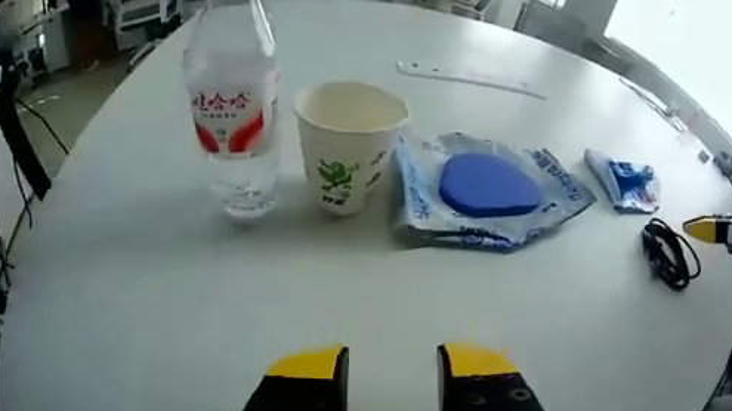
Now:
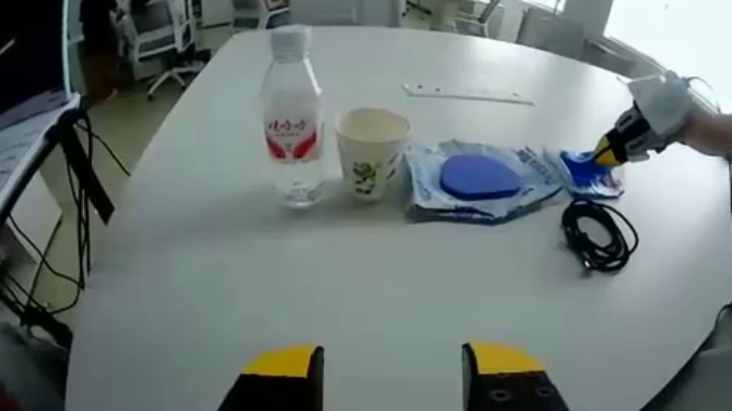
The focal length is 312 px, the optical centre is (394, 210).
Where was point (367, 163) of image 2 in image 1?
[340, 163]
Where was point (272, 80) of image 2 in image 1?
[204, 34]
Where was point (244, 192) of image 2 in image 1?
[179, 193]
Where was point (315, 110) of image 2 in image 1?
[263, 80]
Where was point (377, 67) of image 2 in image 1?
[366, 40]
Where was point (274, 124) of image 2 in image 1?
[200, 100]
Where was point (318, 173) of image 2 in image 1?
[270, 171]
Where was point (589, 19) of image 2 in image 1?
[590, 18]
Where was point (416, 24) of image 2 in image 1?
[410, 4]
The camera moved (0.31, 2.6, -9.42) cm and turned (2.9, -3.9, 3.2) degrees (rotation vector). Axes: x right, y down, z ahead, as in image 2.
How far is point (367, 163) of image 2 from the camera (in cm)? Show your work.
Same point in image 1: (340, 163)
Lens distortion: small
With the camera's turn undone = (340, 163) rotated by (-2.9, 3.9, -3.2) degrees = (360, 182)
Disparity in y = 182 - 163 = 19 px
Pixels from centre = 182 - 210 = -28 px
Depth = (focal length * move down - pixels from centre * move ahead) / disparity = (312 * 2.6 - (-28) * (-9.42)) / 19 = (811.2 - 263.76) / 19 = 547.44 / 19 = 28.8 cm
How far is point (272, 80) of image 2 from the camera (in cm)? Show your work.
Same point in image 1: (204, 34)
Lens distortion: too large to triangulate
Depth by eye ≈ 22.3 cm
